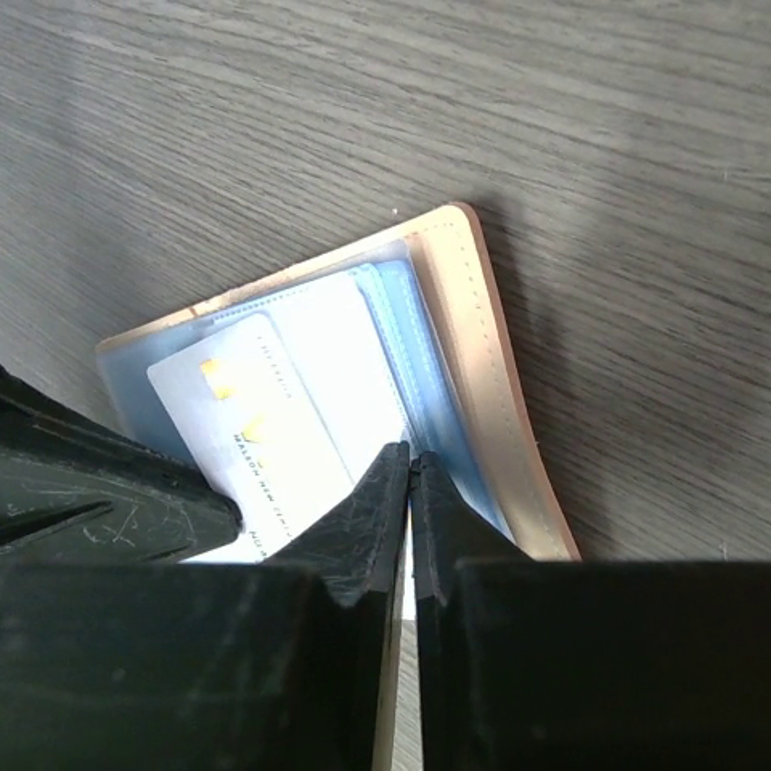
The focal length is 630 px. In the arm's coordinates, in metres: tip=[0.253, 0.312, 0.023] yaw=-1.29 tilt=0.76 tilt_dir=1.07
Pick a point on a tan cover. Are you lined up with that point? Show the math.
Tan cover: at (444, 240)
Spot straight below the gripper: (430, 445)
Error right in the image: about 0.006 m
Error up in the image: about 0.051 m
Image right, in the arm's axes = (cos(yaw), sin(yaw)) = (cos(-1.29), sin(-1.29)) = (0.277, -0.961)
Image up, in the arm's axes = (-sin(yaw), cos(yaw)) = (0.961, 0.277)
Move = error right * image right + error up * image up = 0.006 * (0.277, -0.961) + 0.051 * (0.961, 0.277) = (0.051, 0.008) m
Goal = tip + move = (0.253, 0.312) + (0.051, 0.008) = (0.304, 0.320) m
Distance to move = sqrt(0.051^2 + 0.008^2) = 0.052 m
Lined up (within 0.02 m)? 0.052 >= 0.02, so no
